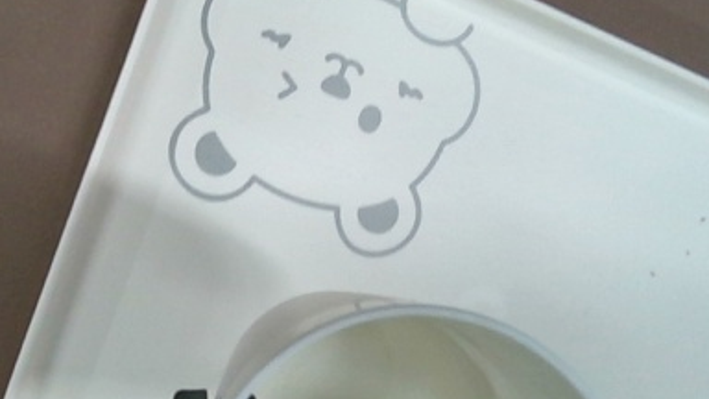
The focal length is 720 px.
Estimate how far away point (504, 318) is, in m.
0.268
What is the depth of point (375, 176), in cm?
25.3
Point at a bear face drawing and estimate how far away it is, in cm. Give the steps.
Location: (329, 98)
Edges: (207, 54), (436, 156)
Size in the image = sqrt((436 - 207)^2 + (156 - 54)^2) = 251 px
True size ≈ 8.9 cm
Distance from the camera = focal length * true size / size in the image = 720 * 8.9 / 251 = 25.5 cm
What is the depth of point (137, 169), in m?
0.240
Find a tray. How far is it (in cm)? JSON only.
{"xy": [658, 183], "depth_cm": 27.1}
